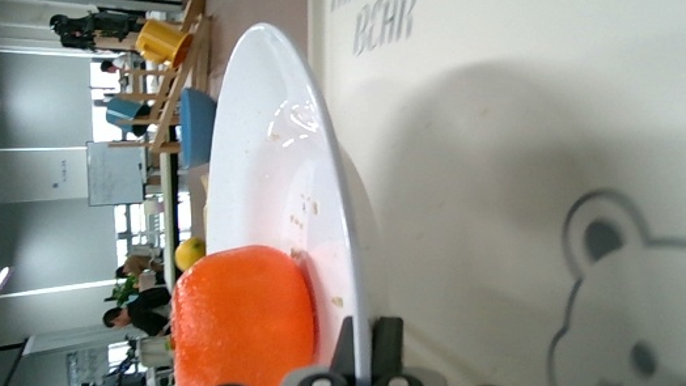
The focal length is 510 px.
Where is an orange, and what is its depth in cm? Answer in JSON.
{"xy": [244, 315], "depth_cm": 19.8}
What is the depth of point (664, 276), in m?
0.142
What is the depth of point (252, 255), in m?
0.218
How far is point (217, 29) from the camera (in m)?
0.785
